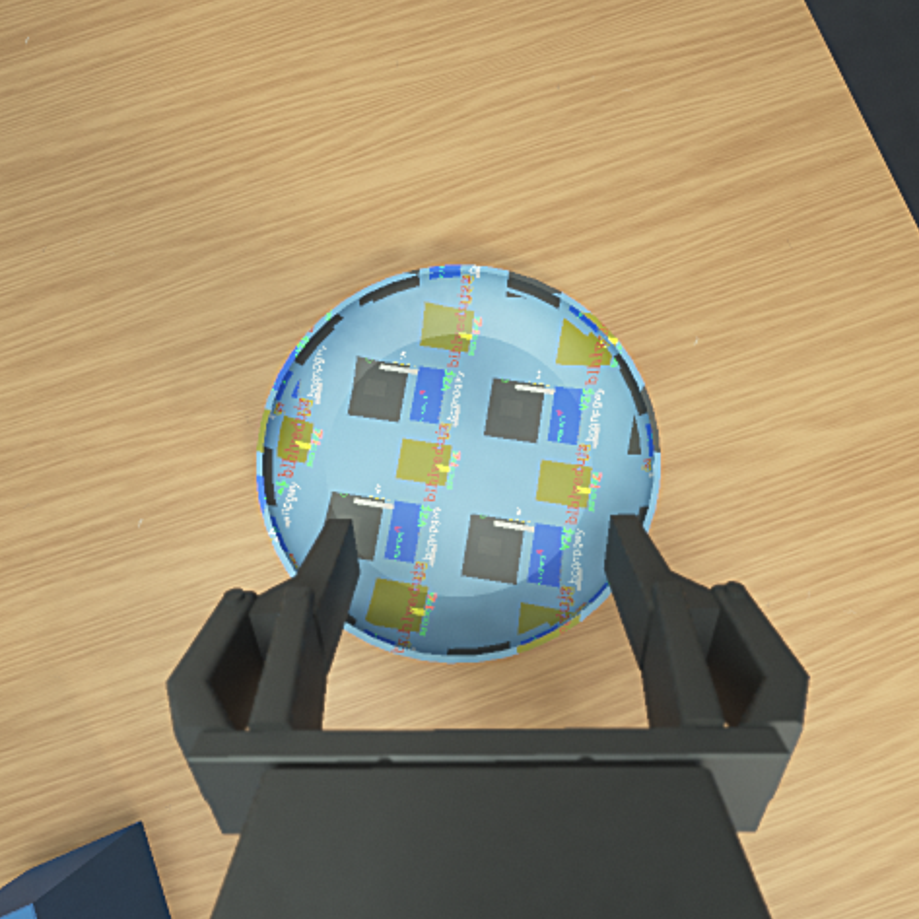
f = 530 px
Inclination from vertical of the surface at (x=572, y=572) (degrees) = 65 deg
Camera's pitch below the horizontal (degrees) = 79 deg
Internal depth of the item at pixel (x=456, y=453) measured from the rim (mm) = 16 mm
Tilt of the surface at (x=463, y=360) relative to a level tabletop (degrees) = 0 deg
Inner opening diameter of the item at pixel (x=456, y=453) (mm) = 152 mm
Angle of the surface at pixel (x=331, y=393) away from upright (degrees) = 68 deg
